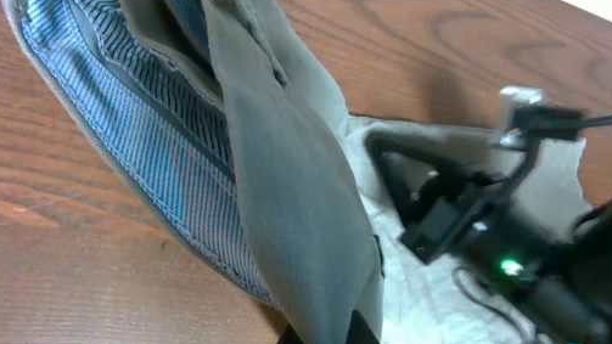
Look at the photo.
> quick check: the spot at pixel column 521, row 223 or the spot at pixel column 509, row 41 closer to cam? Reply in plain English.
That's the spot at pixel column 521, row 223.
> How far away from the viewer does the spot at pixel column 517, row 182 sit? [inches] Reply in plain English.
Approximately 10.0 inches.
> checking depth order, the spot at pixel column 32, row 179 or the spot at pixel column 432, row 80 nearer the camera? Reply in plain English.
the spot at pixel column 32, row 179
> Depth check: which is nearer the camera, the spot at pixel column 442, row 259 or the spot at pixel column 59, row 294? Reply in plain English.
The spot at pixel column 59, row 294 is closer.
